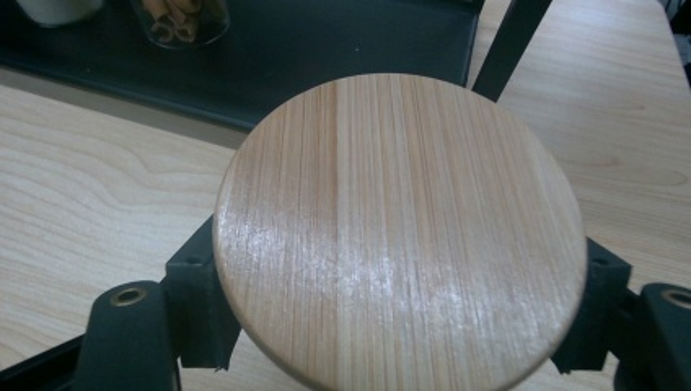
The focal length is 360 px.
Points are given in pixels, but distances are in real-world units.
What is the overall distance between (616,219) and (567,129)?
0.072m

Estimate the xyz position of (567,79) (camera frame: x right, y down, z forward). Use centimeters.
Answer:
(17.7, -9.2, 27.9)

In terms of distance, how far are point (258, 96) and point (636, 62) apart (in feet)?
1.012

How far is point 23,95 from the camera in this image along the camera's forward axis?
0.252 m

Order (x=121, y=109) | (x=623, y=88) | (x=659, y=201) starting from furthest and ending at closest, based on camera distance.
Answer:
(x=623, y=88) > (x=121, y=109) > (x=659, y=201)

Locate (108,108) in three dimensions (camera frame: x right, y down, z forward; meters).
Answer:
(-0.166, -0.061, 0.247)

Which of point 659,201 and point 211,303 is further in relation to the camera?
point 659,201

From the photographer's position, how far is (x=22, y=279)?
0.596 ft

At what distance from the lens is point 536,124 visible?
252 millimetres

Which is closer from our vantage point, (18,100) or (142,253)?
(142,253)

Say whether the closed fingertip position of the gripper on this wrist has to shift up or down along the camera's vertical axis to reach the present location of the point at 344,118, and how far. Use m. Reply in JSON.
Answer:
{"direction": "up", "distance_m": 0.022}

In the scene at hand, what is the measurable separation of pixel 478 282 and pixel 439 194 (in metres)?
0.016

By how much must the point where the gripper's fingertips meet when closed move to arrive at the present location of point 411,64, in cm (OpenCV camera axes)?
(4.1, -10.3, 15.0)

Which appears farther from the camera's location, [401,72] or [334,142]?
[401,72]

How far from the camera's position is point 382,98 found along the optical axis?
7.1 centimetres

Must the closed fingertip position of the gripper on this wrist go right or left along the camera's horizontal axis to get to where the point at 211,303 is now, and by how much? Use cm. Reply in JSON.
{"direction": "left", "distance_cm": 3.6}

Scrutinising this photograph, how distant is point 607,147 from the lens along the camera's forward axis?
0.242 meters

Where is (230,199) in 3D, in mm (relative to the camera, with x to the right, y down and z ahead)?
(-20, 1, 61)

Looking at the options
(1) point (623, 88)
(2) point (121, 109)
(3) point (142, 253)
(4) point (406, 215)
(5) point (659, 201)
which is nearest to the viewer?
(4) point (406, 215)

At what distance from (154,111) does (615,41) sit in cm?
38.2

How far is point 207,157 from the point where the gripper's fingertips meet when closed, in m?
0.153

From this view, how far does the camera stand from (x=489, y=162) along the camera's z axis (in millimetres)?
64

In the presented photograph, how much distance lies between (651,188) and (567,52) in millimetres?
136

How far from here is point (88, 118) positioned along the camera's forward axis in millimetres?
242

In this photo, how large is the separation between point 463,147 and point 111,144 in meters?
0.241

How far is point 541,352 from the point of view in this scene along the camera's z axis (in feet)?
0.161

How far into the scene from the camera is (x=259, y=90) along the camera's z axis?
0.795 feet
